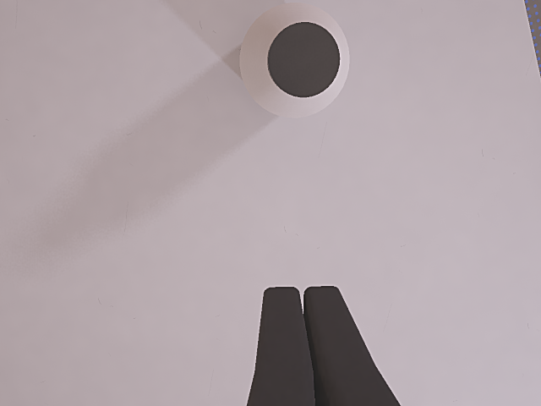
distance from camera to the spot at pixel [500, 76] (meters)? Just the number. 0.336
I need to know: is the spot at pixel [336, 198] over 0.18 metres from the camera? yes
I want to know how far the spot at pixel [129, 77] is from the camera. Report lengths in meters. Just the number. 0.326
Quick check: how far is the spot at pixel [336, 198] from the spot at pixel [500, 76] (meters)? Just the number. 0.149
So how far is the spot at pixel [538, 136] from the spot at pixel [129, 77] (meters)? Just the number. 0.307
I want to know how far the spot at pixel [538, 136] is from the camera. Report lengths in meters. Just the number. 0.349
